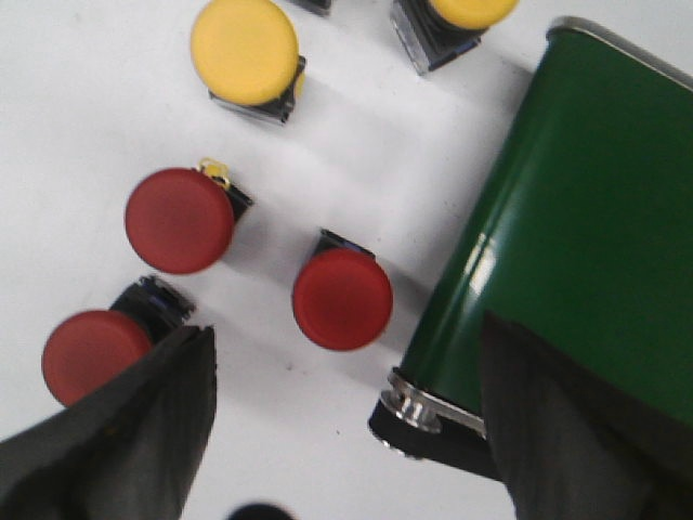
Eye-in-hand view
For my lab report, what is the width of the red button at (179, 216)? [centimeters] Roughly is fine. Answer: About 4 centimeters.
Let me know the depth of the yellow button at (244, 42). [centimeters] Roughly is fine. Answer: Maybe 19 centimeters.
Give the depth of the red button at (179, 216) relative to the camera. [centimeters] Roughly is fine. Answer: Roughly 19 centimeters from the viewpoint.
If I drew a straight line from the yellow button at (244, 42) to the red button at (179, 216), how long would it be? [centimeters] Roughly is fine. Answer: About 7 centimeters apart.
